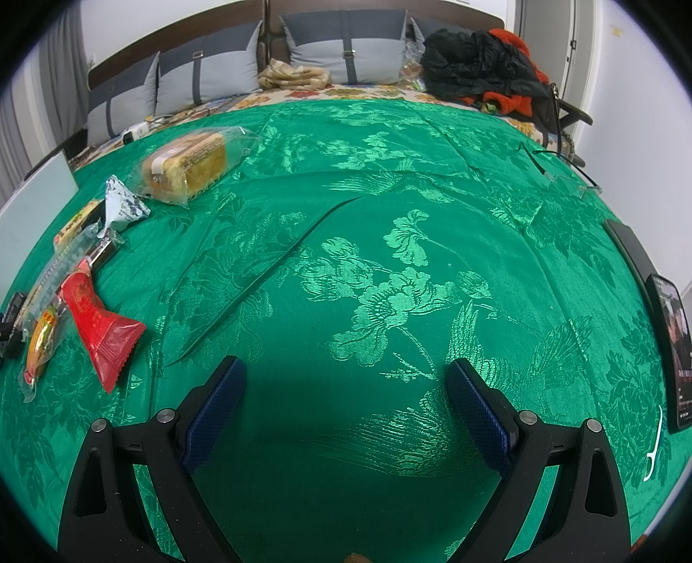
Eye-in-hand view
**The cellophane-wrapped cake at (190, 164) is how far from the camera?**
The cellophane-wrapped cake at (190, 164) is at a depth of 190 millimeters.

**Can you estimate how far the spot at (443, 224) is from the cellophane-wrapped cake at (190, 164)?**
distance from the cellophane-wrapped cake at (190, 164) to the spot at (443, 224) is roughly 217 millimeters

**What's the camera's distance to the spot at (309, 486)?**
From where the picture was taken, the spot at (309, 486) is about 85 millimeters away.

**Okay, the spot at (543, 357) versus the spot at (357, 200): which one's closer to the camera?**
In this photo, of the spot at (543, 357) and the spot at (357, 200), the one closer to the camera is the spot at (543, 357).

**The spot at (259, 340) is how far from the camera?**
The depth of the spot at (259, 340) is 127 millimeters.

